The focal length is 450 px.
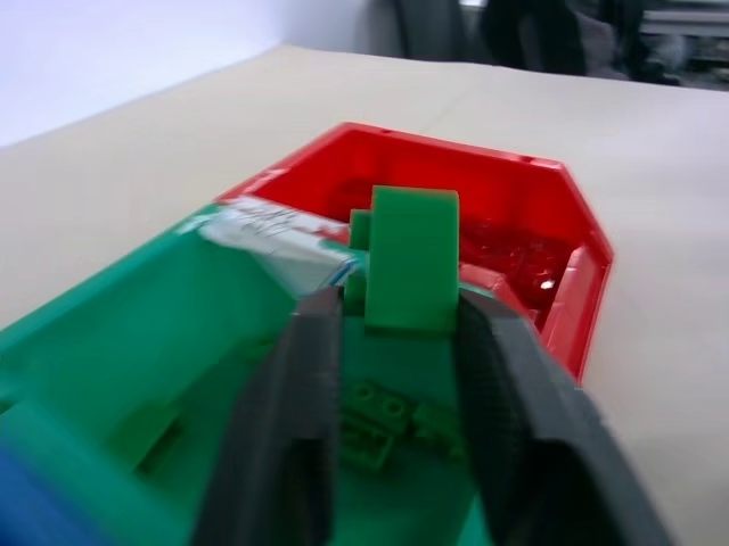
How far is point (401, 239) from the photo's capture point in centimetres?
9.5

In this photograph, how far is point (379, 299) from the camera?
93 millimetres

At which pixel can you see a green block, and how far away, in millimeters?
[411,261], 94 millimeters

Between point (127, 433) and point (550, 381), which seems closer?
point (550, 381)

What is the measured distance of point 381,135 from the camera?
0.282 meters

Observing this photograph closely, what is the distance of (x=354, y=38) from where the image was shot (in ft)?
2.793

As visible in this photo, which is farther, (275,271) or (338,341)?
(275,271)

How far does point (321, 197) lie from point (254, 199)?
0.235 ft

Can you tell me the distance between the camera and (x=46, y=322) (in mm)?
155

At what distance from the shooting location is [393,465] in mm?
178

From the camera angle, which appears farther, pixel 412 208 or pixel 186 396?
pixel 186 396

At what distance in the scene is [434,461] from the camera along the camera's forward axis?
0.178m

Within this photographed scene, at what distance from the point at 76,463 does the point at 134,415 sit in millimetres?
70

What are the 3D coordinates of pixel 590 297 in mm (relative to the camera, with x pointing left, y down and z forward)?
(-117, 12, 231)

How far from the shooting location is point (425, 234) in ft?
0.313

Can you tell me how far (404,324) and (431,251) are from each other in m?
0.016

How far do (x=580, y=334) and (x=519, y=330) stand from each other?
16.0cm

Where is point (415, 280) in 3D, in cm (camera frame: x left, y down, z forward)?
(-1.0, 0.1, 9.3)
